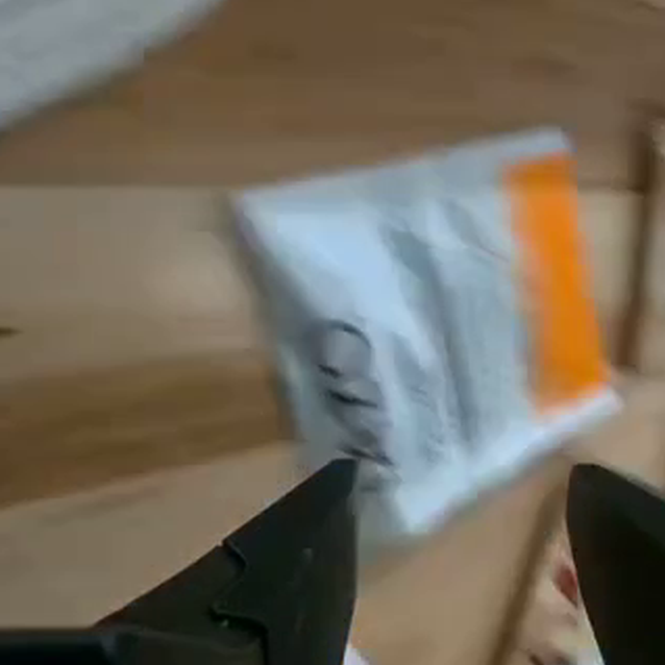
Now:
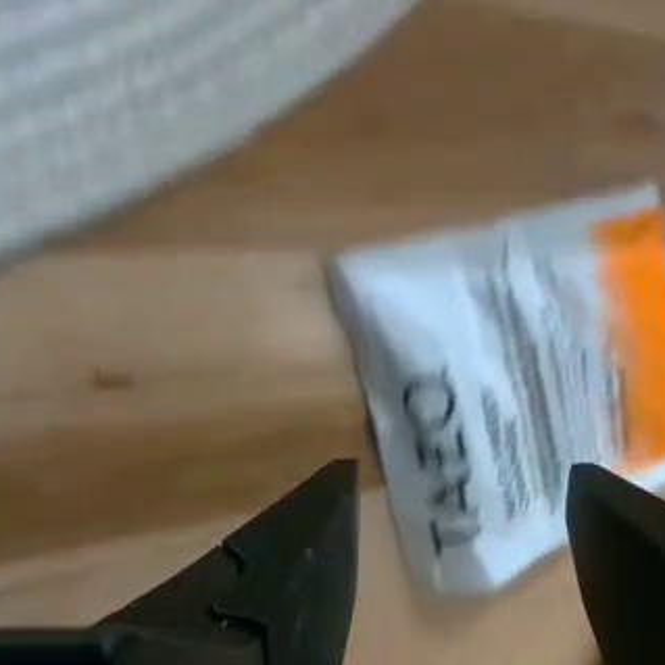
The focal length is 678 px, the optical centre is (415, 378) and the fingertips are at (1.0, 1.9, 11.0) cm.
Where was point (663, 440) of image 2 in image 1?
[573, 385]
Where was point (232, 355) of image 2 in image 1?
[122, 302]
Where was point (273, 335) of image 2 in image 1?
[167, 280]
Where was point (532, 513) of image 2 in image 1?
[452, 460]
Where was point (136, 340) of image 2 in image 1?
[13, 285]
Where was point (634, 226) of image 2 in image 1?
[542, 170]
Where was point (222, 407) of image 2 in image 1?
[114, 358]
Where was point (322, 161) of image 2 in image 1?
[217, 90]
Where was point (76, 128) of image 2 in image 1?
out of view
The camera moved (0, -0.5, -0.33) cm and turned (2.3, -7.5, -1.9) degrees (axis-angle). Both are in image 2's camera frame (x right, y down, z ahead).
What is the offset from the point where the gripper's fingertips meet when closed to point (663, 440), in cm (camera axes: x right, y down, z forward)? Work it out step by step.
Same point in image 1: (573, 385)
Lens distortion: small
With the camera's turn undone = (573, 385) rotated by (-2.3, 7.5, 1.9) degrees = (670, 420)
Parallax in y = 420 - 440 = -20 px
Pixels from centre = 420 - 378 = 42 px
Depth = (focal length * move down - pixels from centre * move ahead) / parallax = (678 * (-0.5) - 42 * (-0.33)) / (-20) = (-339 - (-13.86)) / (-20) = -325.14 / (-20) = 16.3 cm
Right of the camera = (x - centre x) * depth / focal length = (663 - 415) * 16.3 / 678 = 6.0 cm
Down from the camera = (y - centre y) * depth / focal length = (440 - 378) * 16.3 / 678 = 1.5 cm
Offset = (right, down, depth) - fingertips = (6.0, 1.5, 16.3) - (1.0, 1.9, 11.0) = (5.0, -0.4, 5.3) cm
Between the fingers? no
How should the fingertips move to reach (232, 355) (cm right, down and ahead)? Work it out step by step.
Same point in image 1: (122, 302)
Lens distortion: small
With the camera's turn undone = (122, 302) rotated by (-2.3, 7.5, 1.9) degrees = (225, 325)
Parallax in y = 325 - 355 = -30 px
Pixels from centre = 325 - 378 = -53 px
Depth = (focal length * move down - pixels from centre * move ahead) / parallax = (678 * (-0.5) - (-53) * (-0.33)) / (-30) = (-339 - 17.49) / (-30) = -356.49 / (-30) = 11.9 cm
Right of the camera = (x - centre x) * depth / focal length = (232 - 415) * 11.9 / 678 = -3.2 cm
Down from the camera = (y - centre y) * depth / focal length = (355 - 378) * 11.9 / 678 = -0.4 cm
Offset = (right, down, depth) - fingertips = (-3.2, -0.4, 11.9) - (1.0, 1.9, 11.0) = (-4.2, -2.3, 0.9) cm
Between the fingers? no
